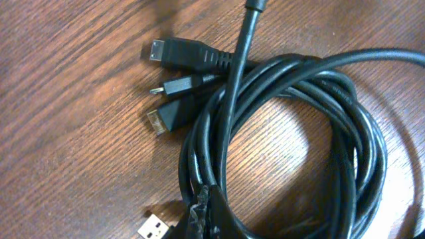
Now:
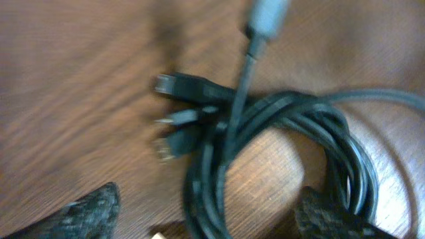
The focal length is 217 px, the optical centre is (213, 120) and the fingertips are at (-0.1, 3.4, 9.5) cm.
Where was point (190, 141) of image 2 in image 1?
[186, 113]
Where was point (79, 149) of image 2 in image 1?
[63, 125]
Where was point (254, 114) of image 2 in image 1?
[255, 78]
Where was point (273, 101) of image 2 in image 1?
[275, 63]
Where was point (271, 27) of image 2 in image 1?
out of view
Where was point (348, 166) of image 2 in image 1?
[356, 137]
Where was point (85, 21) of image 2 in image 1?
out of view
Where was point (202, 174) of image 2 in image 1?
[201, 147]
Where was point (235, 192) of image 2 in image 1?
[236, 169]
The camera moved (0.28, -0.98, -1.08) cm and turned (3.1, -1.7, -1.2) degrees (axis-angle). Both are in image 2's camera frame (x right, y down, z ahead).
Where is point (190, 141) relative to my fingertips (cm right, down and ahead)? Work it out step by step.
In image 1: (186, 113)
Lens distortion: small
Without the rotation = (186, 113) rotated by (-3.1, 1.7, 1.2) degrees = (193, 124)
Disparity in y = 124 − 141 = -17 px
Pixels from centre = 124 − 120 = 4 px
Depth = (focal length × move down − pixels from centre × move ahead) / disparity = (217 × (-0.98) − 4 × (-1.08)) / (-17) = (-212.66 − (-4.32)) / (-17) = -208.34 / (-17) = 12.3 cm
Right of the camera = (x − centre x) × depth / focal length = (190 − 213) × 12.3 / 217 = -1.3 cm
Down from the camera = (y − centre y) × depth / focal length = (141 − 120) × 12.3 / 217 = 1.2 cm
From the fingertips = (right, down, depth) − fingertips = (-1.3, 1.2, 12.3) − (-0.1, 3.4, 9.5) = (-1.2, -2.2, 2.8) cm
Between the fingers? no
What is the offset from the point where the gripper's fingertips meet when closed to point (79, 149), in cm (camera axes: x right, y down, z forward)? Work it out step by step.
In image 1: (63, 125)
Lens distortion: small
Without the rotation = (63, 125) rotated by (-3.1, 1.7, 1.2) degrees = (72, 134)
Disparity in y = 134 − 149 = -15 px
Pixels from centre = 134 − 120 = 14 px
Depth = (focal length × move down − pixels from centre × move ahead) / disparity = (217 × (-0.98) − 14 × (-1.08)) / (-15) = (-212.66 − (-15.12)) / (-15) = -197.54 / (-15) = 13.2 cm
Right of the camera = (x − centre x) × depth / focal length = (79 − 213) × 13.2 / 217 = -8.2 cm
Down from the camera = (y − centre y) × depth / focal length = (149 − 120) × 13.2 / 217 = 1.8 cm
From the fingertips = (right, down, depth) − fingertips = (-8.2, 1.8, 13.2) − (-0.1, 3.4, 9.5) = (-8.1, -1.6, 3.7) cm
Between the fingers? no
